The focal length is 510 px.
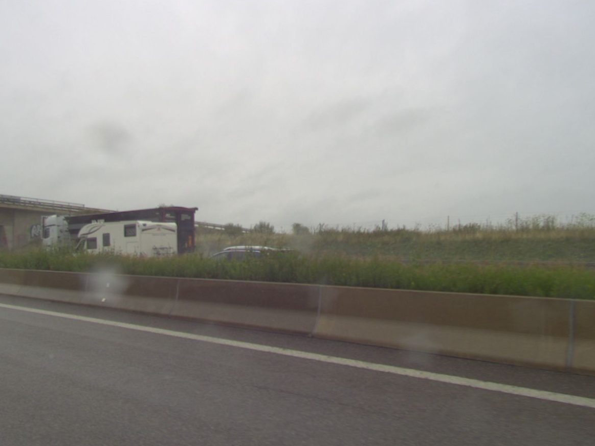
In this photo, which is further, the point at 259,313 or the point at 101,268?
the point at 101,268

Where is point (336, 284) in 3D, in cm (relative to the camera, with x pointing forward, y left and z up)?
(860, -65, -100)

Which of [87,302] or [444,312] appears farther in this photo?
[87,302]

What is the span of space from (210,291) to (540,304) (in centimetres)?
570

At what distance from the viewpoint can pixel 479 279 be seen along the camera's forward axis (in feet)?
25.0

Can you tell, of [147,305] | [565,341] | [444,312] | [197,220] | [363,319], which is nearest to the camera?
[565,341]

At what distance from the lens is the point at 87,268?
12946mm

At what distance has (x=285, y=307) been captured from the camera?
8.68 meters

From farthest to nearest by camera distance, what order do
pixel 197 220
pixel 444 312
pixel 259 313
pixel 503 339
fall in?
pixel 197 220 > pixel 259 313 > pixel 444 312 > pixel 503 339

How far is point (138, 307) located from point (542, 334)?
791 centimetres

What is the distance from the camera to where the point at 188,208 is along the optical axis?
2794cm

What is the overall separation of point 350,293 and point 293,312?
1.02m

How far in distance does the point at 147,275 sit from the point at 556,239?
23092 mm

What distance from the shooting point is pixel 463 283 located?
746 centimetres

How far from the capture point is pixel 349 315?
789 centimetres

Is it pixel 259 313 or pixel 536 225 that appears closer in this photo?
pixel 259 313

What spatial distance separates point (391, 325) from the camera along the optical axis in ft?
24.5

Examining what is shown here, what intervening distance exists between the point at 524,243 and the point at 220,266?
72.6 ft

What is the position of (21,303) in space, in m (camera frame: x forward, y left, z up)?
(13.90, 7.89, -2.23)

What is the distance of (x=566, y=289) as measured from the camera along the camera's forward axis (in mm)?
6473

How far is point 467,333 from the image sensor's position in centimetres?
684

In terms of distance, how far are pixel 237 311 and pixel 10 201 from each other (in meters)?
65.5

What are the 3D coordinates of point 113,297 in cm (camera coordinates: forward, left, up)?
(1153, 429, -170)
